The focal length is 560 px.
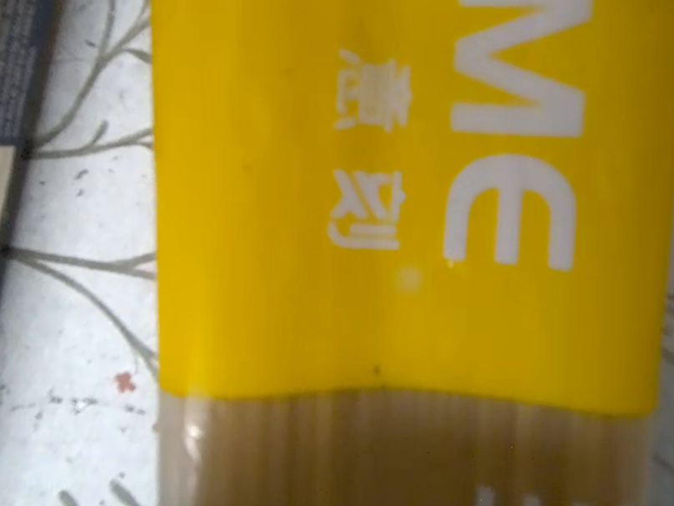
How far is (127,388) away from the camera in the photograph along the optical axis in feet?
0.375

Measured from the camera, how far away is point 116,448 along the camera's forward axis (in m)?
0.116

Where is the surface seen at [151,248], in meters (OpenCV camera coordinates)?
(-0.033, -0.001, 0.110)

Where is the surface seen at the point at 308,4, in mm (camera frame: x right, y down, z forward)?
(-3, -28, 67)

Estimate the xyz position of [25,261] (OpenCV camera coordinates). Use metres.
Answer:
(-0.058, 0.001, 0.116)

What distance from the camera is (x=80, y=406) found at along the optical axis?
117 mm

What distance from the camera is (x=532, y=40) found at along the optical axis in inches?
2.43

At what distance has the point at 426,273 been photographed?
0.066 m

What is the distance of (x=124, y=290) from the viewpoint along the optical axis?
0.112 m

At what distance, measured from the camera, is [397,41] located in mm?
66

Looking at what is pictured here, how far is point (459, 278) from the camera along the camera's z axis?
2.56 inches

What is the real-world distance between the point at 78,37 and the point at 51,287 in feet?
0.145

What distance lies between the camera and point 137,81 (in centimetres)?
10.6
